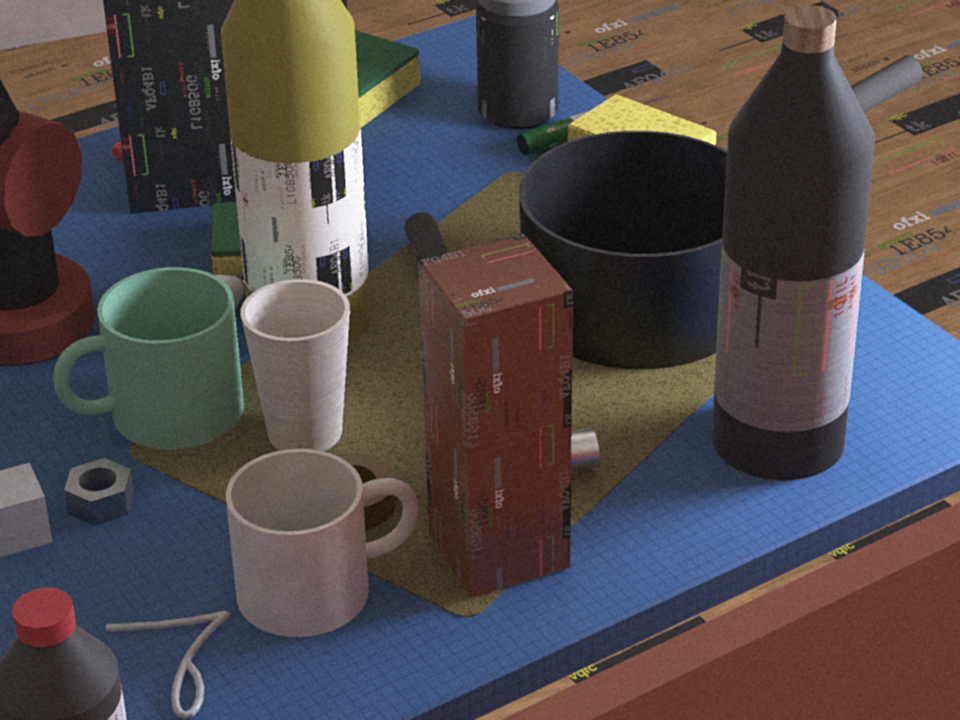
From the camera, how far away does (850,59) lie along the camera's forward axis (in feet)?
12.631

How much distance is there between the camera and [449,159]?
5.848 ft

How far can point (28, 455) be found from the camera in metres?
1.477

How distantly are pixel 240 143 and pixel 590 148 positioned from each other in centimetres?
27.6

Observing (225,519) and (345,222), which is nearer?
(225,519)

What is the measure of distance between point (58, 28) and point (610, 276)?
2.645 meters

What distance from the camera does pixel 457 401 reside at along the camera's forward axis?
127.9cm

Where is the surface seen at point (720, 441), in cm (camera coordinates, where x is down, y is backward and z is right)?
(5.3, -145.7, 15.8)

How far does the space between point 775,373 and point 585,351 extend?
0.189 m

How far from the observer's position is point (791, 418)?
1.412 metres

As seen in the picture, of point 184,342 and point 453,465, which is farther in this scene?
point 184,342

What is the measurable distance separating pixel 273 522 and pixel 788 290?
346 mm

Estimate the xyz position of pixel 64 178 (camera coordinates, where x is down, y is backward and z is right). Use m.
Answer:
(-0.124, -1.521, -0.284)

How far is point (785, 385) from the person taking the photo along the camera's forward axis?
1397 millimetres

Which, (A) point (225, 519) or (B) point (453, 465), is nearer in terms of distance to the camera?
(B) point (453, 465)

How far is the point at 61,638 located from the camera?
1120 mm

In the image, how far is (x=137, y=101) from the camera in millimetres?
1668
